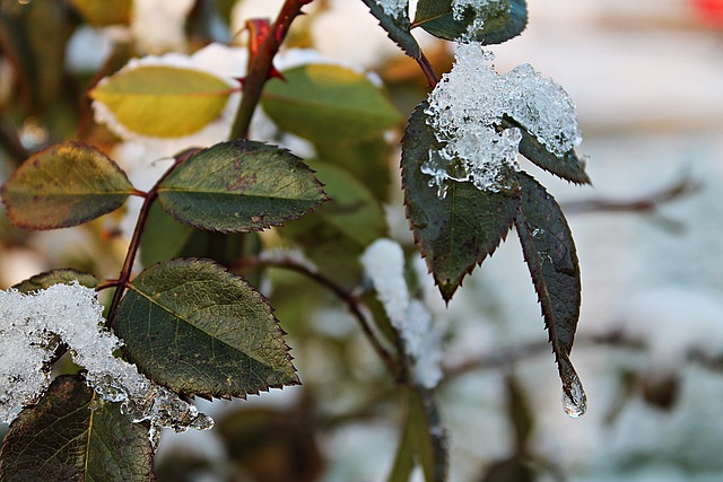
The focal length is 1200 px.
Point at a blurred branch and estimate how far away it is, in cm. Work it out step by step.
Pixel: (339, 294)
Edge pixels: (245, 257), (399, 367)
Apparent size = √((399 - 245)² + (367 - 257)²) = 189 px
Actual size ≈ 4.0 cm
Depth = focal length × actual size / apparent size = 1200 × 4.0 / 189 = 25.4 cm
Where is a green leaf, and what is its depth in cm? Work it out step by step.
Pixel: (554, 277)
Edge pixels: (529, 175), (578, 414)
Apparent size = √((578 - 529)² + (414 - 175)²) = 244 px
Actual size ≈ 3.8 cm
Depth = focal length × actual size / apparent size = 1200 × 3.8 / 244 = 18.7 cm
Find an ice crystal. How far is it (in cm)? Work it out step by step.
Pixel: (484, 116)
Edge pixels: (423, 163), (566, 93)
Apparent size = √((566 - 423)² + (163 - 93)²) = 159 px
Actual size ≈ 2.5 cm
Depth = focal length × actual size / apparent size = 1200 × 2.5 / 159 = 18.9 cm
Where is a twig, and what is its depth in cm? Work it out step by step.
Pixel: (138, 235)
Edge pixels: (109, 321), (188, 149)
Apparent size = √((188 - 109)² + (321 - 149)²) = 189 px
Actual size ≈ 3.2 cm
Depth = focal length × actual size / apparent size = 1200 × 3.2 / 189 = 20.3 cm
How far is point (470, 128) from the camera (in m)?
0.188
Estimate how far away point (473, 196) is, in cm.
18.6
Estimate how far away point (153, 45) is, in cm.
31.7
